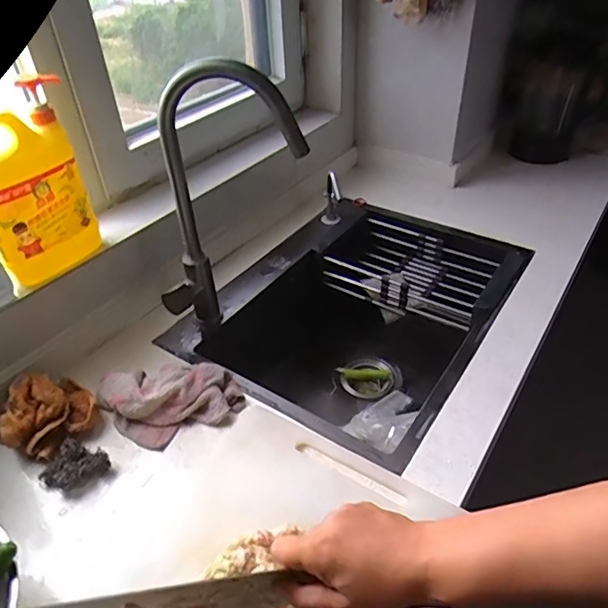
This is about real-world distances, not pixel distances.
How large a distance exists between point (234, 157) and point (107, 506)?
80.8 centimetres

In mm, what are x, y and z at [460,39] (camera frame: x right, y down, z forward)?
(378, -639, 1227)

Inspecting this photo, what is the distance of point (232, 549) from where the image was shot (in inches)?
20.46

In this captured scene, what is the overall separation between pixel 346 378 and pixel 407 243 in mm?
364

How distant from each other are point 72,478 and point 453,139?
48.92 inches

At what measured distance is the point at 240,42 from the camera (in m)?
1.498

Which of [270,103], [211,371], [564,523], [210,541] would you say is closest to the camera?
[564,523]

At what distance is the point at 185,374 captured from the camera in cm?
75.8

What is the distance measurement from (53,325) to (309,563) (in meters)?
0.743

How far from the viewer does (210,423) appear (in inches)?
28.94

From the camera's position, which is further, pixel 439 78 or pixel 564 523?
pixel 439 78

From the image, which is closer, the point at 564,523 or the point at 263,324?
the point at 564,523

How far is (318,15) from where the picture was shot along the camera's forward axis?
128.1 centimetres

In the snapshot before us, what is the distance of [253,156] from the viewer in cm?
117.6

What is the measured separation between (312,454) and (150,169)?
0.642m

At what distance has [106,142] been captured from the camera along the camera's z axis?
917mm

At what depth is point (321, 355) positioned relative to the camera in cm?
135.9

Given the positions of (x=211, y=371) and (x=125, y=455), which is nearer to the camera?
(x=125, y=455)

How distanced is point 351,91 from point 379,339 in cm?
67.7

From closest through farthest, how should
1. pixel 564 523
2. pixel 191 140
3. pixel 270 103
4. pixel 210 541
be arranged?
pixel 564 523 → pixel 210 541 → pixel 270 103 → pixel 191 140

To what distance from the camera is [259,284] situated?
3.388ft

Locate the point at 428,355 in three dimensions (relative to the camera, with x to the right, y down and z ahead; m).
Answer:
(0.321, 0.132, 1.310)

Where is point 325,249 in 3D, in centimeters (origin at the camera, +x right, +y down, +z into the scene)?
(4.8, -12.3, 114.5)
